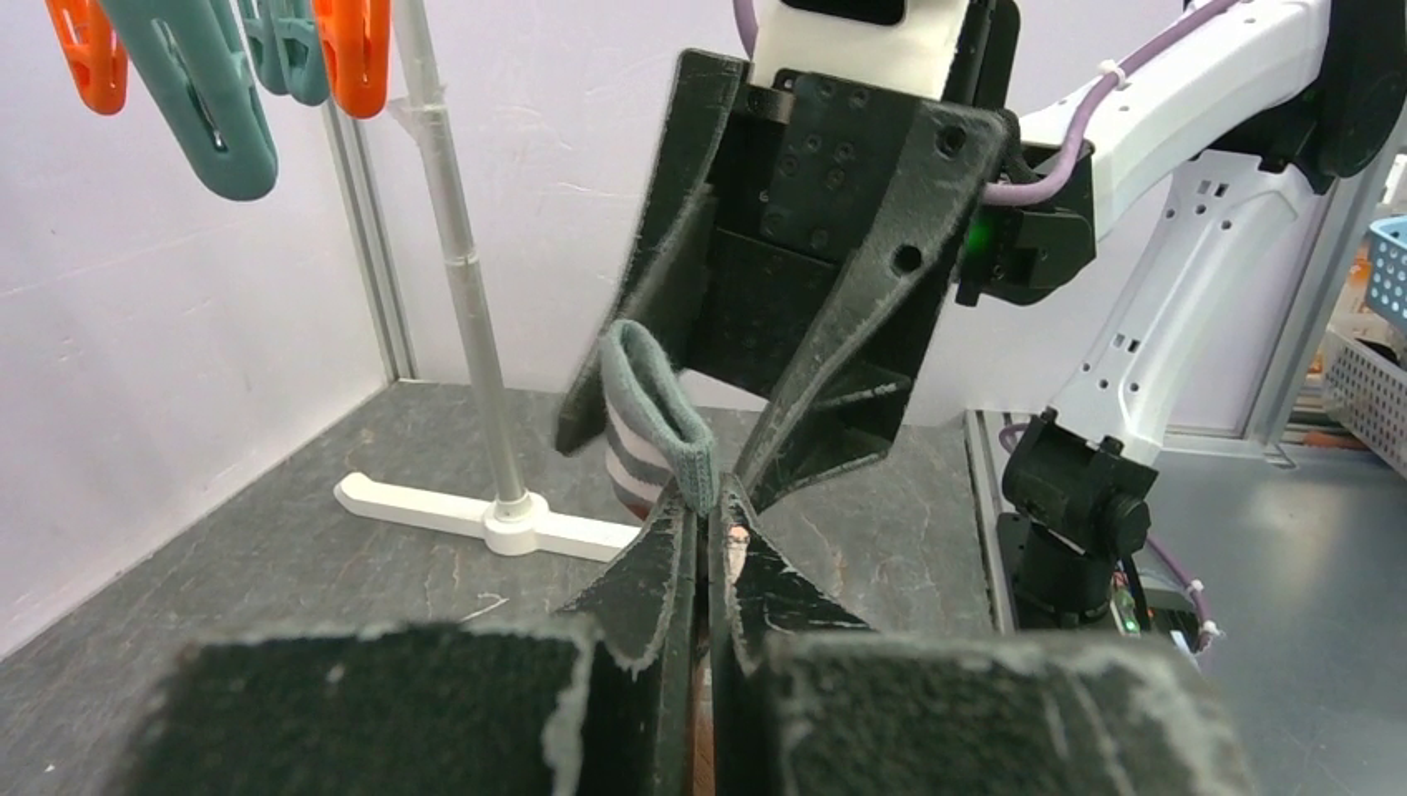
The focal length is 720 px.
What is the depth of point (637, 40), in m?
0.72
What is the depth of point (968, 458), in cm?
74.8
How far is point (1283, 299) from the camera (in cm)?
68.9
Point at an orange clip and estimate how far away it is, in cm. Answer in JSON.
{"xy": [364, 42], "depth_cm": 21.0}
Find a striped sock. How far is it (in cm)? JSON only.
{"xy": [657, 430], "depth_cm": 12.8}
